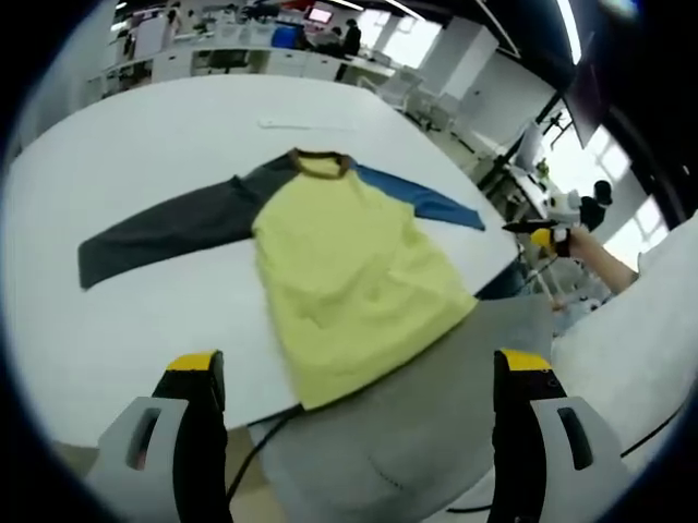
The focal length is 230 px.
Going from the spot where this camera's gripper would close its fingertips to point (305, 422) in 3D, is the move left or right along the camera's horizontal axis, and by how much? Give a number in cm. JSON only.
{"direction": "left", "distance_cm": 5.5}

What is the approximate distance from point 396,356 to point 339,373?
3.43 inches

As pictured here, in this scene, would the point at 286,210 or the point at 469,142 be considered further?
the point at 469,142

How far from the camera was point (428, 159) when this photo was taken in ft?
2.444

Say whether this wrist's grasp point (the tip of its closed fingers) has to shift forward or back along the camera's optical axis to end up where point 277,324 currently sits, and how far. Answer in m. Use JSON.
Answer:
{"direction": "forward", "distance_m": 0.120}

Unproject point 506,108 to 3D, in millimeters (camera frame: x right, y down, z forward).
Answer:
(2905, -2892, 3129)

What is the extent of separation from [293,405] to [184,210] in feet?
1.021

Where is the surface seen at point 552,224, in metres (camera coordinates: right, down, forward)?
(0.403, -0.065, 0.351)

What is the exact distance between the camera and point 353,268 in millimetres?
329

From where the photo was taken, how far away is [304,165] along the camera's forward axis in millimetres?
435

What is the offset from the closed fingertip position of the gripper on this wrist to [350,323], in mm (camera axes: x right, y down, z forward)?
(-7, 36, 165)

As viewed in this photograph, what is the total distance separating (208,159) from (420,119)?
368.8 centimetres

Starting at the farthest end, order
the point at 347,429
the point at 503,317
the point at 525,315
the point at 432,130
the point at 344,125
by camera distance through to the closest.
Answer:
the point at 432,130 → the point at 344,125 → the point at 503,317 → the point at 525,315 → the point at 347,429

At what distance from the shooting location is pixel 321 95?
0.778m

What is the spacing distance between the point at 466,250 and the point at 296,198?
0.390 m

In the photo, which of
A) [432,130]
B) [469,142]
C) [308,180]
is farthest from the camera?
[469,142]

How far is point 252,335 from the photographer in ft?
0.774

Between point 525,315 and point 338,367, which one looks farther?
point 525,315

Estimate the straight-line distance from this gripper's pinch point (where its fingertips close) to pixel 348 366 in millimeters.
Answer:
152

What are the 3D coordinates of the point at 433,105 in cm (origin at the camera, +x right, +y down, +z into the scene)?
(118.5, -237.3, 293.3)

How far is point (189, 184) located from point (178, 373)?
36.7 cm

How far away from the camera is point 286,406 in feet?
0.668

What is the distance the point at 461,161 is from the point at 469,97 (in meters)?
1.920

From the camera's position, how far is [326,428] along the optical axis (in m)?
0.205

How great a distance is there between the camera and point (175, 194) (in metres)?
0.285

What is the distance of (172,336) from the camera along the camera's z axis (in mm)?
189

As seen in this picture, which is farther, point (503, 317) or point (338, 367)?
point (503, 317)
